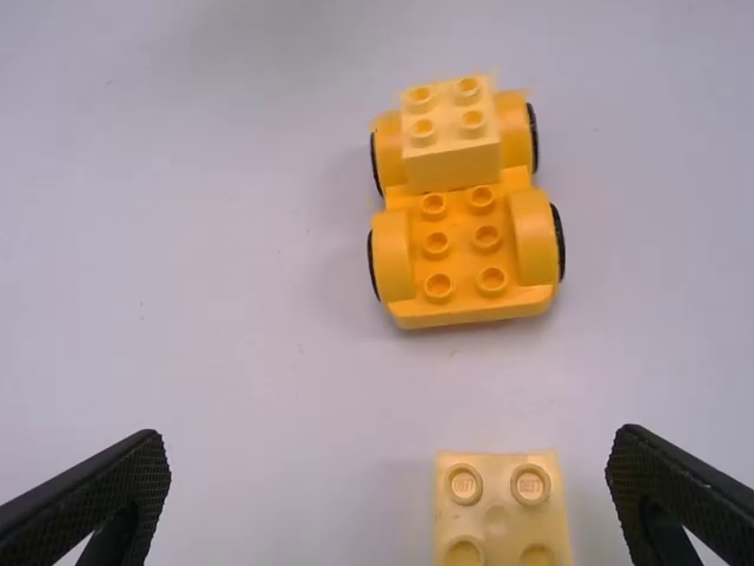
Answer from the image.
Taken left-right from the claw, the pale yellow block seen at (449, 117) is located two centimetres right.
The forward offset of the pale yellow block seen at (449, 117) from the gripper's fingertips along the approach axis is ten centimetres.
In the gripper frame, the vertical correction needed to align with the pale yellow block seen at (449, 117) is six centimetres up.
